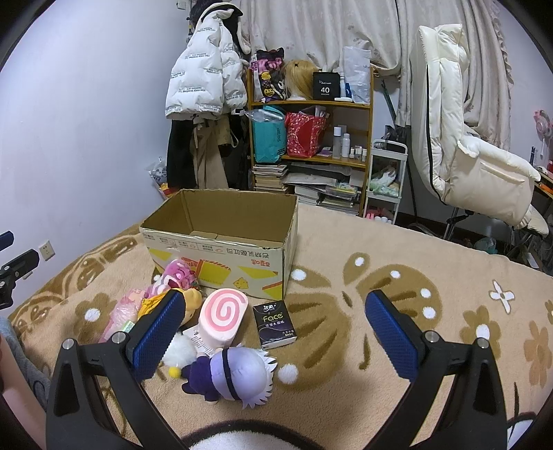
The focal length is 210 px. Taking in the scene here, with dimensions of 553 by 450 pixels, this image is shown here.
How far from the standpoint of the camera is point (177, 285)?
0.901 ft

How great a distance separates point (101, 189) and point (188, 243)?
115.0 cm

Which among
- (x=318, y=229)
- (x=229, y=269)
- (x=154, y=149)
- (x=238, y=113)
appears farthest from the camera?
(x=154, y=149)

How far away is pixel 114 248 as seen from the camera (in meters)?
0.428

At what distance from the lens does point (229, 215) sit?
423 millimetres

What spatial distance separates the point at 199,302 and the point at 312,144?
104.3cm

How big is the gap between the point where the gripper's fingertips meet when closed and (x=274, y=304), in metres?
0.178

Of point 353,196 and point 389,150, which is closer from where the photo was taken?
point 389,150

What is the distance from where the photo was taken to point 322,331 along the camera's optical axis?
27.2cm

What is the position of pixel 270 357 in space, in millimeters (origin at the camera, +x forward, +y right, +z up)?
(223, -7, -153)

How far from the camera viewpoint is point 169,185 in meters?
1.199

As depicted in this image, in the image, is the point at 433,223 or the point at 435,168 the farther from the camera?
the point at 433,223

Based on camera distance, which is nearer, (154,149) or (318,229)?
(318,229)

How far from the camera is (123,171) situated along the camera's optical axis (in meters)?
1.042

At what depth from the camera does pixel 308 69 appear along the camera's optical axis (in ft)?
2.983

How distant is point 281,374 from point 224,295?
12.8cm

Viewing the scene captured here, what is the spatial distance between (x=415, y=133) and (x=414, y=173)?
48.8 cm

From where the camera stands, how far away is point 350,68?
0.809m

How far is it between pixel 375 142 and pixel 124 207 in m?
1.510

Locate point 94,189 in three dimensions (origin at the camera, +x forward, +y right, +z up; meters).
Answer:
(0.894, -1.060, 0.234)

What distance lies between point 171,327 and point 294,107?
47.94 inches

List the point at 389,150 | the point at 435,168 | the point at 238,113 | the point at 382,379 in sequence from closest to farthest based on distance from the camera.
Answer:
the point at 382,379
the point at 435,168
the point at 389,150
the point at 238,113

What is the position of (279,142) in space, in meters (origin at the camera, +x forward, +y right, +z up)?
(1.127, 0.020, 0.489)

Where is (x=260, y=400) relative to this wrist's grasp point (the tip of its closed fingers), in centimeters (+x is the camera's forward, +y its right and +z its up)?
(5.4, -1.8, -15.5)

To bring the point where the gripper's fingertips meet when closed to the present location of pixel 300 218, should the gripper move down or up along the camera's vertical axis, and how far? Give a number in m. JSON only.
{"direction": "up", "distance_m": 0.065}

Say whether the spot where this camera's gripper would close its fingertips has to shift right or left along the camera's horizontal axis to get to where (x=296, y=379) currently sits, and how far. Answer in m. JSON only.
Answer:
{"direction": "right", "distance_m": 0.024}

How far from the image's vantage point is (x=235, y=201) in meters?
0.402
